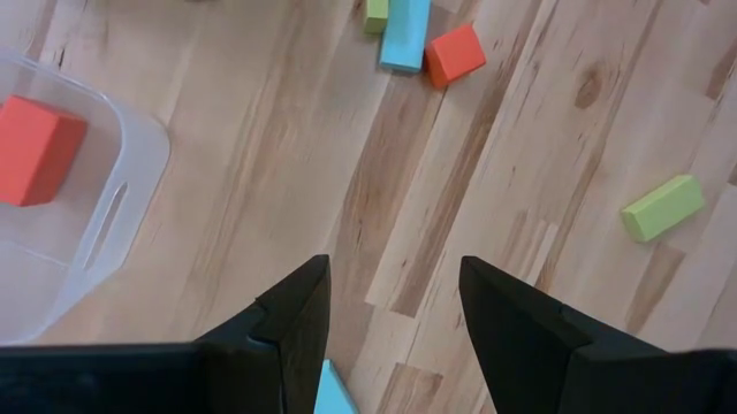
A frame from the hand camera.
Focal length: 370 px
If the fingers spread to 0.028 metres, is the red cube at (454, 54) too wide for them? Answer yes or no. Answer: yes
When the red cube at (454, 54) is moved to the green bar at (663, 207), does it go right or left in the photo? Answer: right
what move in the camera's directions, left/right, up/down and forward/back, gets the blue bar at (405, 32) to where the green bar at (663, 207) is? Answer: 0.217 metres right, 0.122 metres down and 0.043 metres forward
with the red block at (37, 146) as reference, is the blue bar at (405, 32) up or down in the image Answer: up
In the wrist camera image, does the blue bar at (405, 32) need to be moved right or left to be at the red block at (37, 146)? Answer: left
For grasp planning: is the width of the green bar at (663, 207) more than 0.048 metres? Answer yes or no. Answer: no
